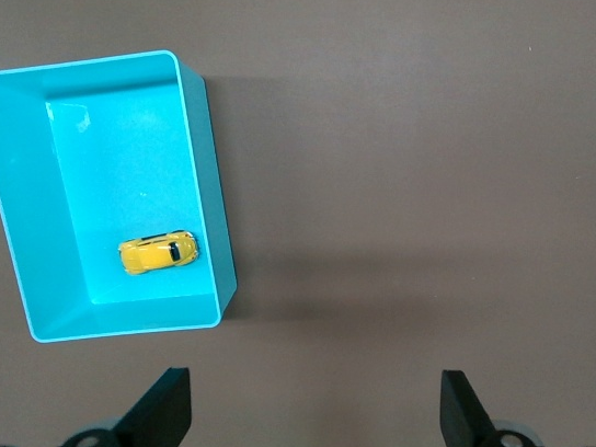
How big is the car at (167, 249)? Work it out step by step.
Real size ≈ 9.6 cm
Edge pixels: (121, 259), (196, 244)
Size in the image = √((196 - 121)² + (259 - 244)²) = 76 px
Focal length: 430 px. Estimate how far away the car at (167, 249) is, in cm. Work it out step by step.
Depth = focal length · real size / size in the image = 430 · 9.6 / 76 = 54.3 cm
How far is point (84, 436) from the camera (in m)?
0.104
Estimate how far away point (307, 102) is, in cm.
55.7
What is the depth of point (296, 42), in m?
0.544
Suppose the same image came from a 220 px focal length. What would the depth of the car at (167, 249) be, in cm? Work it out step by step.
Depth = focal length · real size / size in the image = 220 · 9.6 / 76 = 27.8 cm
